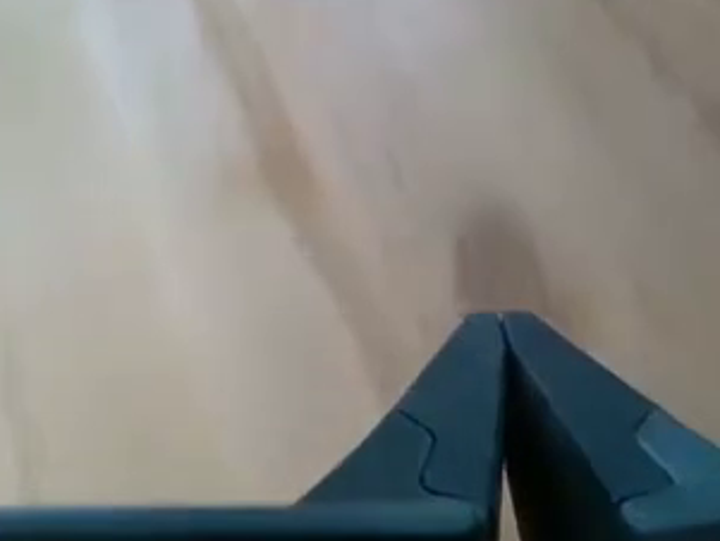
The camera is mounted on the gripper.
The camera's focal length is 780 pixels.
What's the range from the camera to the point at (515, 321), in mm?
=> 100 mm
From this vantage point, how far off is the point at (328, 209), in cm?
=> 16.7 cm
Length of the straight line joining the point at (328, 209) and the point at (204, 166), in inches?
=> 1.5 in
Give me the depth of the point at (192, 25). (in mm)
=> 209 mm
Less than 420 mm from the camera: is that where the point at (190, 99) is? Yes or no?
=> yes
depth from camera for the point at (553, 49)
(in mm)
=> 153 mm
